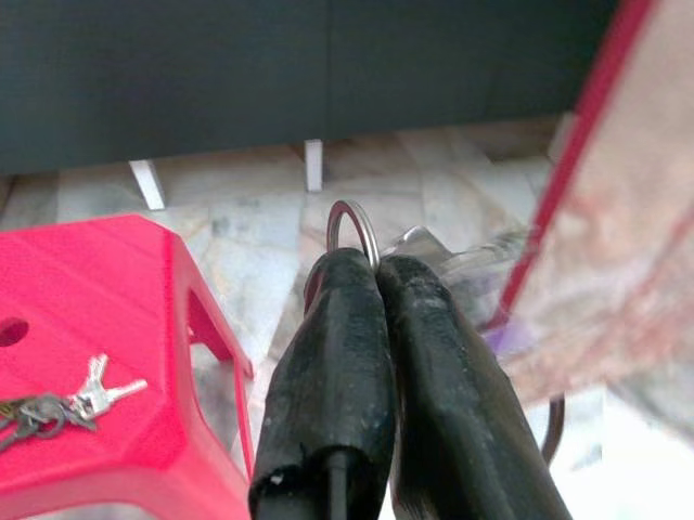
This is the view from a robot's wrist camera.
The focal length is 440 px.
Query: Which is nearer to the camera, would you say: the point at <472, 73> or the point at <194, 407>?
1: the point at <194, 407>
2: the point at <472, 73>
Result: 1
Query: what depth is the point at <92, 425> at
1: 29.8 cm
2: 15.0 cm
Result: 1
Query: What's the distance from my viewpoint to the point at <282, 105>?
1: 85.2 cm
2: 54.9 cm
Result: 1
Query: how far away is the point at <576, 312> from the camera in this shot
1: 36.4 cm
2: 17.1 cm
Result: 1
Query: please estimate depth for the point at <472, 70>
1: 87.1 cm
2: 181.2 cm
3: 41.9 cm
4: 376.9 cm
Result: 1
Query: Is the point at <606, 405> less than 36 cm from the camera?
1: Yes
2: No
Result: 2
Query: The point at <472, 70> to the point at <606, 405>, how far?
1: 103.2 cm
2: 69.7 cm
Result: 2
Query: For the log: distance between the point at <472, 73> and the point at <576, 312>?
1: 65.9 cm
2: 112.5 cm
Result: 1
